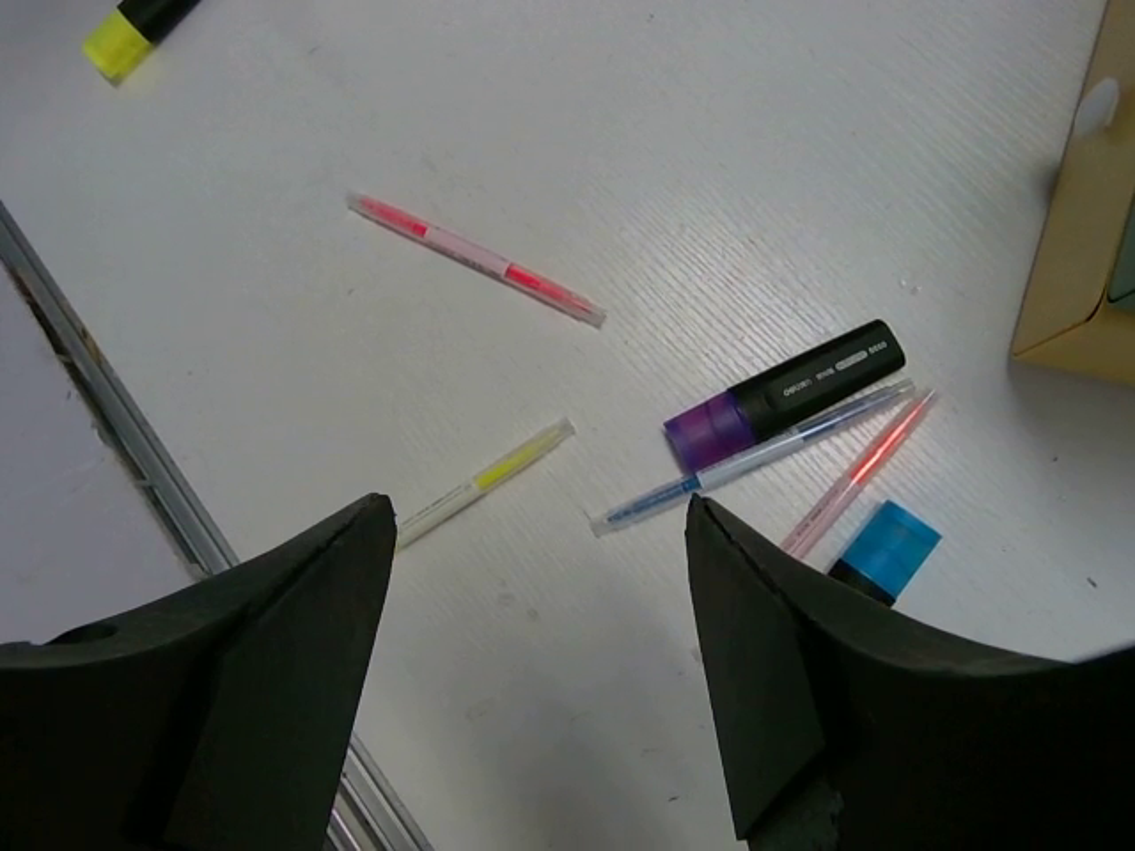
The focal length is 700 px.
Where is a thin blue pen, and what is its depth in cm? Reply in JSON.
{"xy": [845, 415], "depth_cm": 30.2}
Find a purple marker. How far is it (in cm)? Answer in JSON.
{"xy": [763, 406], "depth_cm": 29.9}
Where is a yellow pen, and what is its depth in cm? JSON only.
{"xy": [554, 435], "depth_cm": 33.1}
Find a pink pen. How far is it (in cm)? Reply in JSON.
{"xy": [435, 238], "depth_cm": 35.1}
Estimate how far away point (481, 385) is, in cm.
34.2
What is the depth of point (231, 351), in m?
0.375
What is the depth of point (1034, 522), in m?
0.286
